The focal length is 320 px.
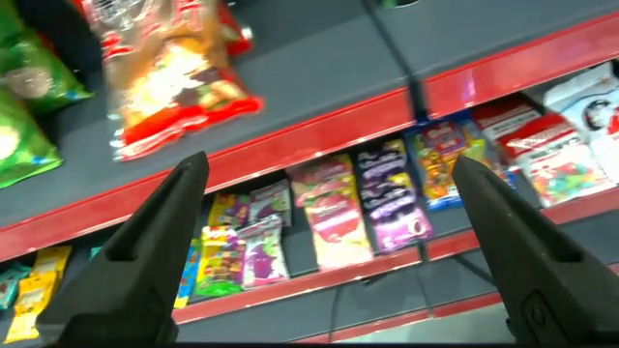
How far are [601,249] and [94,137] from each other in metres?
1.207

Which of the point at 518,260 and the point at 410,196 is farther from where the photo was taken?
the point at 410,196

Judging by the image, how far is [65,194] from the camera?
15.24 inches

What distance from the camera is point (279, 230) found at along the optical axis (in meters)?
0.702

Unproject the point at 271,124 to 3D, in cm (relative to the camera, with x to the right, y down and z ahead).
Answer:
(-3.7, -5.9, 32.8)

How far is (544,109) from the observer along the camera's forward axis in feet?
2.163

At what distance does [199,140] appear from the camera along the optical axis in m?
0.349

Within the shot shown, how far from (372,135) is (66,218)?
1.214 feet

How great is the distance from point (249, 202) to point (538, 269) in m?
0.758

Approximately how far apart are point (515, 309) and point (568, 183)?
664 mm

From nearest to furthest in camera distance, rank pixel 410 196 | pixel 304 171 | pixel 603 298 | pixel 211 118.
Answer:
pixel 603 298 < pixel 211 118 < pixel 410 196 < pixel 304 171

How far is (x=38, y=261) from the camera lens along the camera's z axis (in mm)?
874

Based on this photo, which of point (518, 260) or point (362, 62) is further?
point (362, 62)

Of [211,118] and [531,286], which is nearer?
[531,286]

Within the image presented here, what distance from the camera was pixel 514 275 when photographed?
0.090 metres

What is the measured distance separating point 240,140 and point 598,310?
0.302 m

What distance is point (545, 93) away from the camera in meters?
0.653

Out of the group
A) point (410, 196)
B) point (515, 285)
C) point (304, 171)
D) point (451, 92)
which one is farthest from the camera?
point (304, 171)

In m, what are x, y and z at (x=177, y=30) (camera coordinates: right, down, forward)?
(-0.137, -0.161, 0.339)

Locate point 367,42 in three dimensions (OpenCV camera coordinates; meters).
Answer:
(0.067, -0.158, 0.359)

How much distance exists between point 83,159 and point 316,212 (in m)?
0.426

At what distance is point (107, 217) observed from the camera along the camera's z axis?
0.377 metres

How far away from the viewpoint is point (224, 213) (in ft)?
2.622
